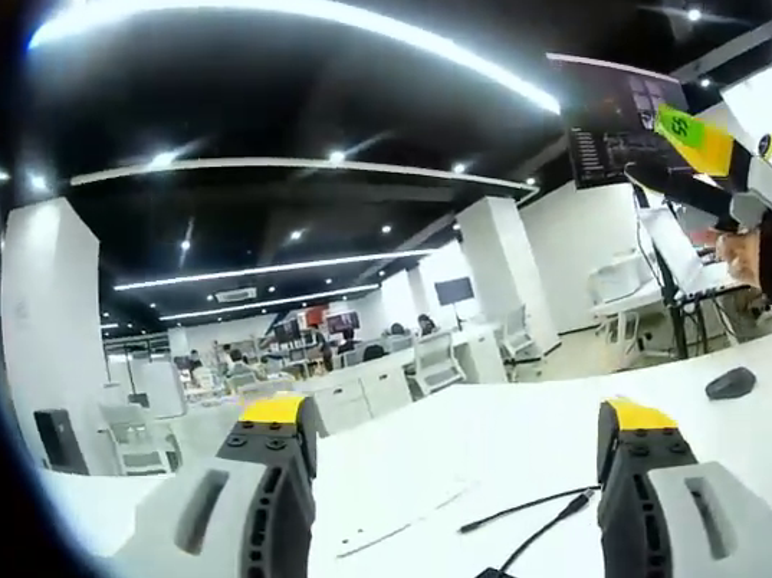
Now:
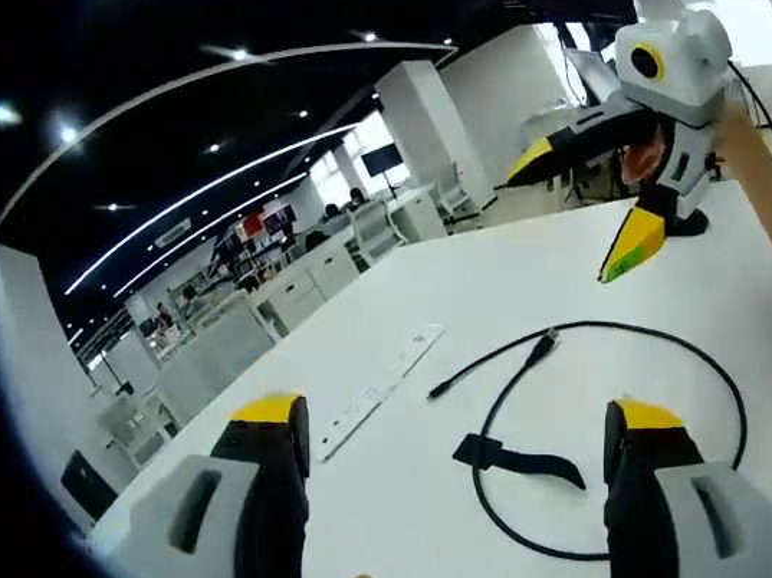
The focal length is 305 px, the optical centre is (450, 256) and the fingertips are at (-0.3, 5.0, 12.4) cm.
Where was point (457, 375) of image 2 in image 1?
[491, 518]
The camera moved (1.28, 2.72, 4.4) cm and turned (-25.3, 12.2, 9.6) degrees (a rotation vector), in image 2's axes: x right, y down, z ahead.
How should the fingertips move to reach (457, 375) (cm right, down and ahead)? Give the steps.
Same point in image 1: (491, 518)
Lens distortion: too large to triangulate
Depth ≈ 37.2 cm
Right of the camera ≈ 0.9 cm
Down from the camera ≈ 15.4 cm
From the fingertips = (right, down, depth) − fingertips = (0.9, 15.4, 37.2) − (-0.3, 5.0, 12.4) = (1.2, 10.4, 24.8) cm
Between the fingers? no
